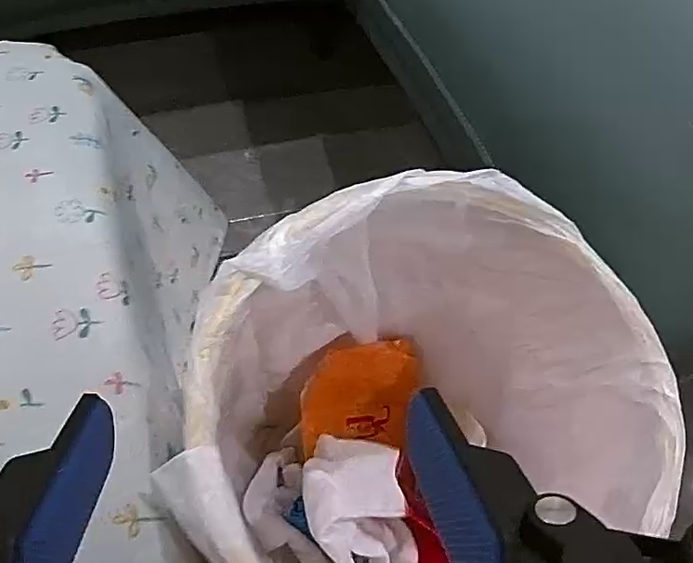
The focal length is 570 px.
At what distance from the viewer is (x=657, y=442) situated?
0.262 meters

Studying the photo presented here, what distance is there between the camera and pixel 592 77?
1.740 ft

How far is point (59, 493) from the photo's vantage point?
8.3 cm

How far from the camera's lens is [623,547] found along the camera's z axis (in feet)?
0.259

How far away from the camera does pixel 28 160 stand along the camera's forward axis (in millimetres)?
290

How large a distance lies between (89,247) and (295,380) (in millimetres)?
168

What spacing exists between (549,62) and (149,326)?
0.472 m

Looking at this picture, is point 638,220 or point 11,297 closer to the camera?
point 11,297

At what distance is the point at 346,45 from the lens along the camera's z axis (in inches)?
43.31

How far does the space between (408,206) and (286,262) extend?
7.9 cm

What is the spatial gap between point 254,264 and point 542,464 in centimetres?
24.5

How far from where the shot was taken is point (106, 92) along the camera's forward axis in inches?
14.05

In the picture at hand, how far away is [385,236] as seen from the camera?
1.018 ft

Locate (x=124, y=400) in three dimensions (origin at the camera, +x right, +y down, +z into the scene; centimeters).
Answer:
(-9.6, 5.4, 23.5)

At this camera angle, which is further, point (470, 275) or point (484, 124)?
point (484, 124)

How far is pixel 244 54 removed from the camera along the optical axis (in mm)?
1036

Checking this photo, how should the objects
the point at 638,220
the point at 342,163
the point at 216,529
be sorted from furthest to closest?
the point at 342,163 > the point at 638,220 > the point at 216,529

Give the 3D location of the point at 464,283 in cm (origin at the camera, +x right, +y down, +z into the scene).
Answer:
(7.6, 0.2, 36.3)

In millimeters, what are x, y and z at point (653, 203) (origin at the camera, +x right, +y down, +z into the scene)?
(288, -66, 474)

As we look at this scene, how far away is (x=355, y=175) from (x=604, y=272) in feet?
2.187

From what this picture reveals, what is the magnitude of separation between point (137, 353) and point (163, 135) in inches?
28.61

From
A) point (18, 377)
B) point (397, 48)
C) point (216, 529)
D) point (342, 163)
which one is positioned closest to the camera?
point (216, 529)

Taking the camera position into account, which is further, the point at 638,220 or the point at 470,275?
the point at 638,220
